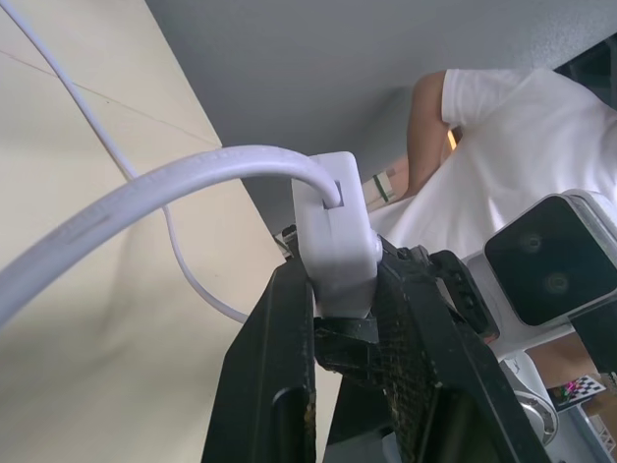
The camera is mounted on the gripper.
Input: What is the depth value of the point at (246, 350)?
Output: 6.7cm
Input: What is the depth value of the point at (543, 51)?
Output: 76.9cm
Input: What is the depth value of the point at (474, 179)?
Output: 66.6cm
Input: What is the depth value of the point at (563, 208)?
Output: 14.2cm
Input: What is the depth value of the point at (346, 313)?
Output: 10.0cm
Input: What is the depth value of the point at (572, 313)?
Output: 13.7cm
